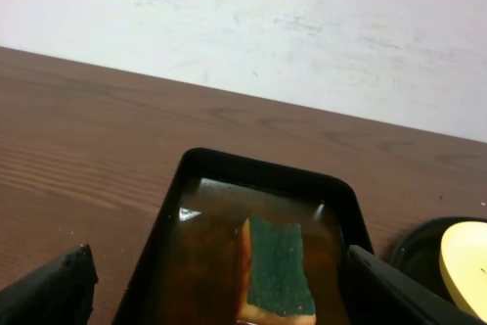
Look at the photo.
Measured from the fingertips, the small rectangular tray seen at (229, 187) is 0.270 metres away.
